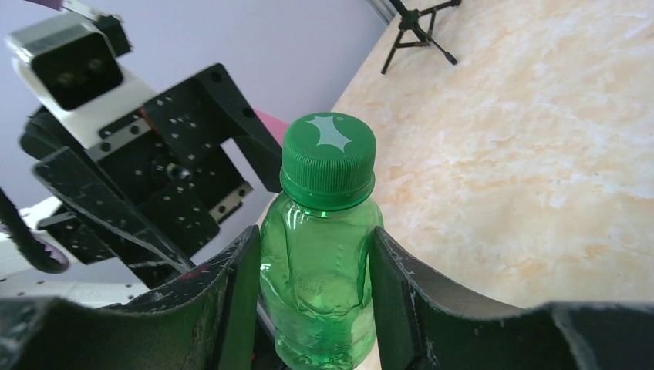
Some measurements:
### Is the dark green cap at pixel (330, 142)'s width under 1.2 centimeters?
no

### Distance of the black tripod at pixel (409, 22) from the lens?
~57.4 centimeters

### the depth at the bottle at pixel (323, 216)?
~11.4 centimeters

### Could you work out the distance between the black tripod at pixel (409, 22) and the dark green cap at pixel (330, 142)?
~56.2 centimeters

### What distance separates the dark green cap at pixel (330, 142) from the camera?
~10.3 centimeters

